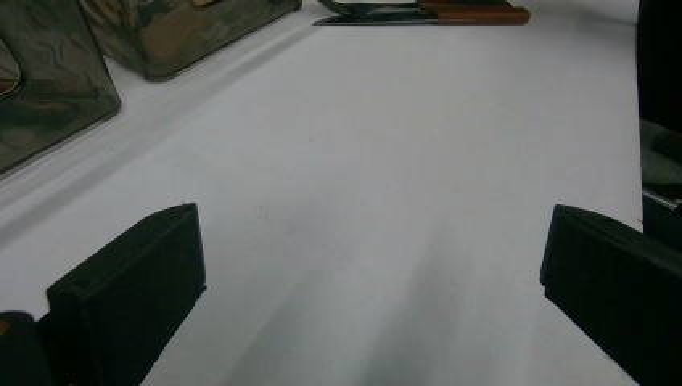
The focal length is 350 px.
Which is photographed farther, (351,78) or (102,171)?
(351,78)

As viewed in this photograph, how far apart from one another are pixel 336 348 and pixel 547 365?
80 mm

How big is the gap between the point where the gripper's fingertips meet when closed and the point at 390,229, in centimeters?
5.0

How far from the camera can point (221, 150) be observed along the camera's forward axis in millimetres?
177

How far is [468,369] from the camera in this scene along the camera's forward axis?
0.13 meters

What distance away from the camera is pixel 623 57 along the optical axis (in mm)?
311

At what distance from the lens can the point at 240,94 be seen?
0.21 m

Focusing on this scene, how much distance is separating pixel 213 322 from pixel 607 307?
0.12m

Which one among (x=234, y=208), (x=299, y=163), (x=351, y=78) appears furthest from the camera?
(x=351, y=78)

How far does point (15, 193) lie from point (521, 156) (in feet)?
0.83

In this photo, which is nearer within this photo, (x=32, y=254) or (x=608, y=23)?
(x=32, y=254)

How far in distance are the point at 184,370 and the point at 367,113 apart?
0.526 ft

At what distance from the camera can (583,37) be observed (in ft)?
1.08

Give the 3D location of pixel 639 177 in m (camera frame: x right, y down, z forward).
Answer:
(0.178, -0.009, 0.207)

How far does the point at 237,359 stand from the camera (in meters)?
0.12

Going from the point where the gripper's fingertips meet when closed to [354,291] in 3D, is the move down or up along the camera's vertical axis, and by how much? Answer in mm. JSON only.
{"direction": "down", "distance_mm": 32}

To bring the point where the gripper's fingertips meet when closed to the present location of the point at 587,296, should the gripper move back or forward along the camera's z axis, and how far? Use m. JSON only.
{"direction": "back", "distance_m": 0.040}

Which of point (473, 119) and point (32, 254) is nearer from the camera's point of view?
point (32, 254)

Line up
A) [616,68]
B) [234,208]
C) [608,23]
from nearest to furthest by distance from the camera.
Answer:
1. [234,208]
2. [616,68]
3. [608,23]

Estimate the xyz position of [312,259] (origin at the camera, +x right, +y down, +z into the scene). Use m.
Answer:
(-0.012, 0.028, 0.146)

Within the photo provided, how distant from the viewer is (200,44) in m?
0.21

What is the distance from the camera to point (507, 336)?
0.14 meters

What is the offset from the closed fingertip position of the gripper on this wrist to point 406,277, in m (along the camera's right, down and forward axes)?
(0.018, 0.028, 0.033)

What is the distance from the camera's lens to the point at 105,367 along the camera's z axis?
0.180 feet

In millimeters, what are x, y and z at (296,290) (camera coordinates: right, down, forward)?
(-17, 38, 136)

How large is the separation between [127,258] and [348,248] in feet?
0.33

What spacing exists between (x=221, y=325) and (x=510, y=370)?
107mm
